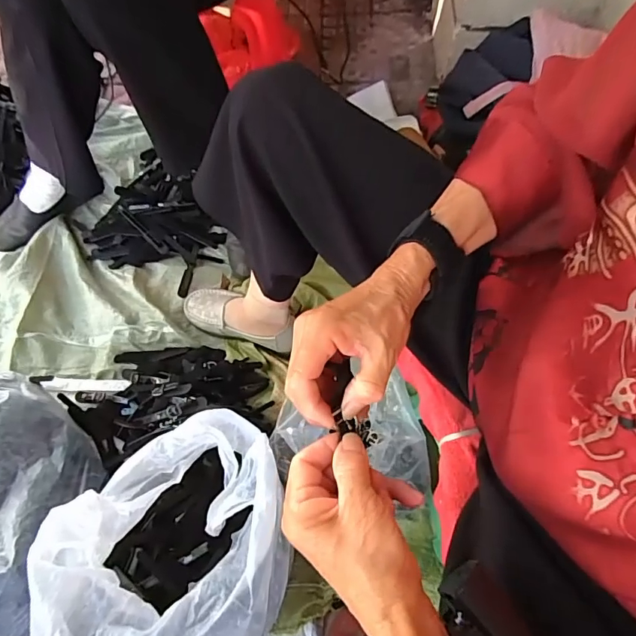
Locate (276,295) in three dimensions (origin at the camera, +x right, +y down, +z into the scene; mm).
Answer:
(-60, -28, 644)

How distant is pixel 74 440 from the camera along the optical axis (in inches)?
24.56

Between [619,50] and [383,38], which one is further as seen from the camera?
[383,38]

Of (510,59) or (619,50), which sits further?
(510,59)

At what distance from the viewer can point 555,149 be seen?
33.1 cm

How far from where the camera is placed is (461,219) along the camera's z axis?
1.086ft

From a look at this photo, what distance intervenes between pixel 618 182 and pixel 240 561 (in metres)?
0.49

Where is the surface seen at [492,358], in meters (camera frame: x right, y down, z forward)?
(0.141, 0.036, 0.374)

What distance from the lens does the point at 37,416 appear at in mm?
609

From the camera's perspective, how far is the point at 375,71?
1.07 meters

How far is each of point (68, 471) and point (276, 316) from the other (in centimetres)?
36.2

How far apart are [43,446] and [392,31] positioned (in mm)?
1161

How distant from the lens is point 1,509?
20.72 inches

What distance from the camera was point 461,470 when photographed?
0.46 m

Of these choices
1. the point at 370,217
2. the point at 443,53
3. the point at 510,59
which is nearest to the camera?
the point at 370,217

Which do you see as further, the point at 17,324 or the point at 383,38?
the point at 383,38

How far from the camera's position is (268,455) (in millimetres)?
526

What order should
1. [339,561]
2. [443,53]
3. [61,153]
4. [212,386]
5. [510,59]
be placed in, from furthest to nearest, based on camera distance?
[443,53] > [510,59] > [61,153] > [212,386] > [339,561]

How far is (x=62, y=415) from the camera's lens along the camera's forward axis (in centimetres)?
63.9

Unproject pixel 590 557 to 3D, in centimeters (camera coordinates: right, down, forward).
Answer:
(17.2, 15.3, 28.1)

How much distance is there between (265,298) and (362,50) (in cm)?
75.5

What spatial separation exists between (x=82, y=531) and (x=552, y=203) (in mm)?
540

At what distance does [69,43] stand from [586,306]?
2.227 feet
